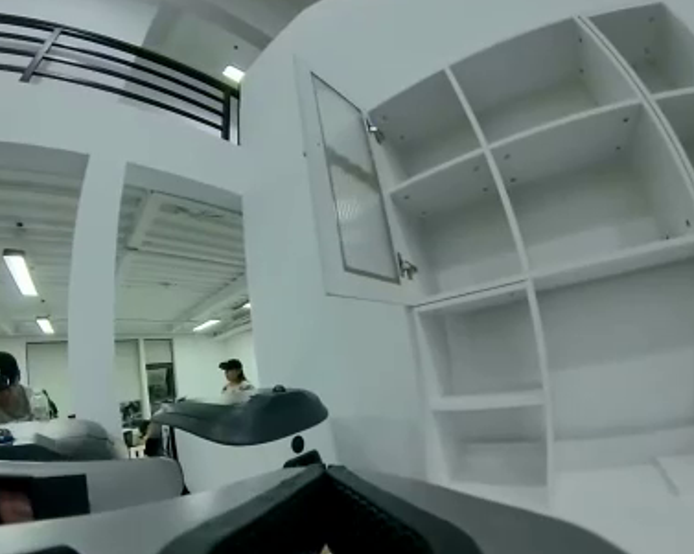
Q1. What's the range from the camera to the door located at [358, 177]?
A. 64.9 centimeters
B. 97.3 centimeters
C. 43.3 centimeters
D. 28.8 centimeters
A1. A. 64.9 centimeters

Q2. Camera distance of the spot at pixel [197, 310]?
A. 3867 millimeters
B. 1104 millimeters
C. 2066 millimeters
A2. A. 3867 millimeters

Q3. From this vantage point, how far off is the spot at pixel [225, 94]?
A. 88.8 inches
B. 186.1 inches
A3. A. 88.8 inches

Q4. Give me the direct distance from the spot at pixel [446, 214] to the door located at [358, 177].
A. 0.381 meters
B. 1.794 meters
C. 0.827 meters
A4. A. 0.381 meters

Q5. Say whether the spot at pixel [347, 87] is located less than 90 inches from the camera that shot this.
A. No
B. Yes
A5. B. Yes

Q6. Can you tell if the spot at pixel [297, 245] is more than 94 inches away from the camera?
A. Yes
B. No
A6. B. No

